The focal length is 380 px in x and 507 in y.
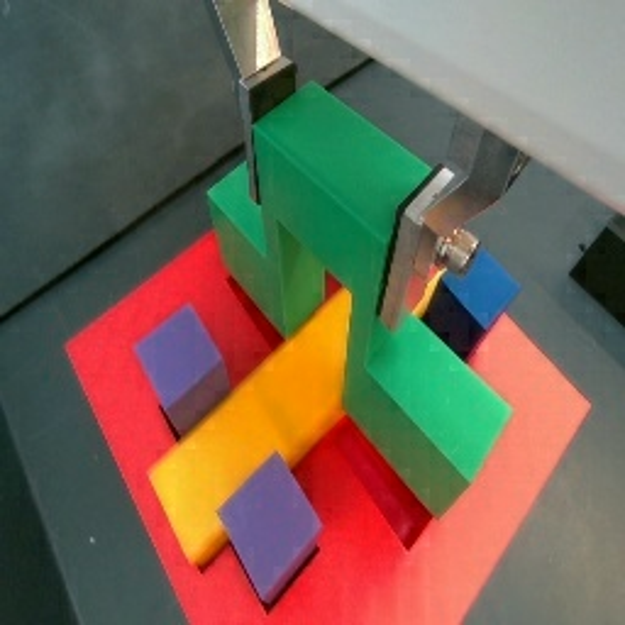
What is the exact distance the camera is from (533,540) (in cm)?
24.7

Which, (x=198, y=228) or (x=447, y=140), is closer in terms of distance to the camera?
(x=198, y=228)

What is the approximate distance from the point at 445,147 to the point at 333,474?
0.30 m

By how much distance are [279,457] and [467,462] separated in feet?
0.24

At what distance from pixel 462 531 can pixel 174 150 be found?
316mm

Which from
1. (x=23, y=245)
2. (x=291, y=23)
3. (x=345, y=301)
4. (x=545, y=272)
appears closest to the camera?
(x=345, y=301)

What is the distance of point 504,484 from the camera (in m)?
0.21

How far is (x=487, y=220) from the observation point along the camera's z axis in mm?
355

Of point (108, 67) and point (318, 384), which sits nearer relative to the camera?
point (318, 384)

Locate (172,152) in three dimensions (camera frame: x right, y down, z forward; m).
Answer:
(-0.120, -0.110, 0.343)

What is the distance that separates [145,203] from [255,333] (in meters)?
0.17

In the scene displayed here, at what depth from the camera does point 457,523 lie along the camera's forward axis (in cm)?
20.1

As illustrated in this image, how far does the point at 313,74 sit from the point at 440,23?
375 millimetres

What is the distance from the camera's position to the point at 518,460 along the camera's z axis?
0.21 m

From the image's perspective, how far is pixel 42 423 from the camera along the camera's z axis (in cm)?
26.8

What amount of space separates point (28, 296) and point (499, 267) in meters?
0.34

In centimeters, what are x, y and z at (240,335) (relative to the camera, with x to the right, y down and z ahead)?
(-4.0, 1.0, 24.0)

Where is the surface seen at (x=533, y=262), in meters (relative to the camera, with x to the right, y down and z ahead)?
(0.203, -0.035, 0.337)

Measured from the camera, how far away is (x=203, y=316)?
0.24 meters

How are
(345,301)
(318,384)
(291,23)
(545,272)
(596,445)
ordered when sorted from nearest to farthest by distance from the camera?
(318,384)
(345,301)
(596,445)
(545,272)
(291,23)

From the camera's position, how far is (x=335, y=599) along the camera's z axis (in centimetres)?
18.6

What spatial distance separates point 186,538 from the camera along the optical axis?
0.17m
